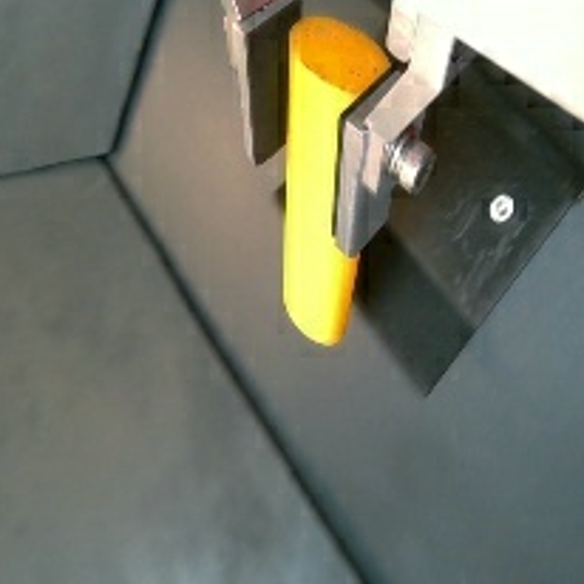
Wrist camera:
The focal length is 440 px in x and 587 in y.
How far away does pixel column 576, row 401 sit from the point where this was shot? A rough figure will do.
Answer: Around 9 in.
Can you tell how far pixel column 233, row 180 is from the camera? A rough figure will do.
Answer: Around 13 in.
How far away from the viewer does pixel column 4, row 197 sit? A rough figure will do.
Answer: Around 16 in.
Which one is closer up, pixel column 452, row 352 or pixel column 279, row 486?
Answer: Pixel column 452, row 352.
